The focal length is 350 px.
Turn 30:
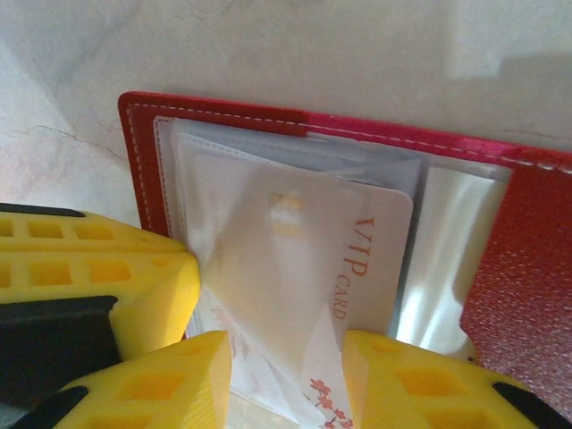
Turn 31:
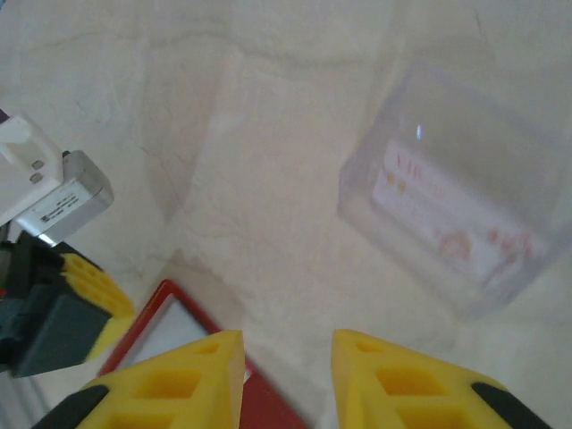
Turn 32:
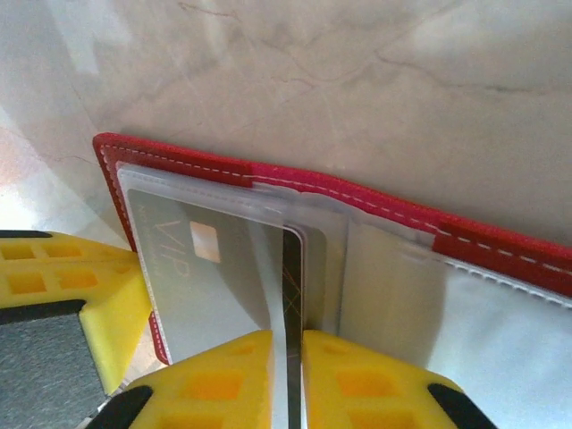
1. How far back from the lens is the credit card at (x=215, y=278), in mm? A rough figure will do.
99 mm
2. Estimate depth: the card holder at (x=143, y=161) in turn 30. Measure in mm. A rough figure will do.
111 mm
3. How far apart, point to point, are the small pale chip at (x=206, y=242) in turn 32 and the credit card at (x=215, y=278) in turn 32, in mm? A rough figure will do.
12 mm
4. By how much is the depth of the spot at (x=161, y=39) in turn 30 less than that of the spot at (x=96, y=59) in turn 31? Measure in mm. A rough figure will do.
266 mm
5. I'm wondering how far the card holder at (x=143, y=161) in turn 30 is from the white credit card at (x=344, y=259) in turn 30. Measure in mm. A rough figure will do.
71 mm
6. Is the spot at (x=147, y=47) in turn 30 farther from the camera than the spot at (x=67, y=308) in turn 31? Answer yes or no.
No
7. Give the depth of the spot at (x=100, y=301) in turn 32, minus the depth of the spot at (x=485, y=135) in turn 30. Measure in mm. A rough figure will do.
29 mm
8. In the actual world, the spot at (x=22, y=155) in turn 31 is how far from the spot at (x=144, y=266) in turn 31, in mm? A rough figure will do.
142 mm
